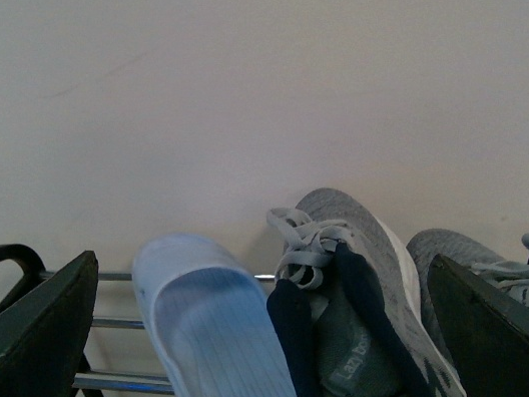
[request] Which lateral side of the racked slipper at [210, 331], as seen in the photo, are the fingertips on?
[reply] right
[request] Is the gripper situated to the left of the sneaker at [351, 301]? Return a boolean.
[reply] true
[request] If the sneaker at [351, 301] were pushed to the racked slipper at [210, 331], would it move closer to the viewer or farther from the viewer?
[reply] farther
